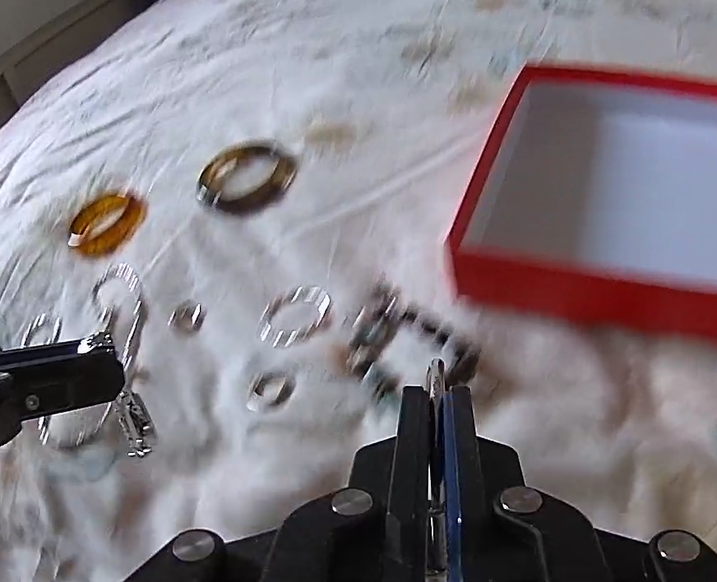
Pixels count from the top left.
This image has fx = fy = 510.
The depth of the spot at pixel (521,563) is 6.8 centimeters.
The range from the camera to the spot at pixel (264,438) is 22.5 centimeters.
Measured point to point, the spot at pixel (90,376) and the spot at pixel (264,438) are 9.2 centimeters apart.
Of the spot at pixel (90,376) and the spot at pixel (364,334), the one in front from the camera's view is the spot at pixel (90,376).
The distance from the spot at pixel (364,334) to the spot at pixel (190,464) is 11.0 centimeters.
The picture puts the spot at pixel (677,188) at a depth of 26.2 centimeters.
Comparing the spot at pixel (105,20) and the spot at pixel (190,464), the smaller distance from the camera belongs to the spot at pixel (190,464).
